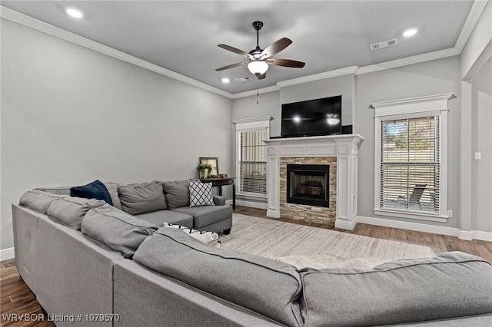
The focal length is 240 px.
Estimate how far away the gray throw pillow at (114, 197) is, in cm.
310.7
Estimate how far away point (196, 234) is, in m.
1.491
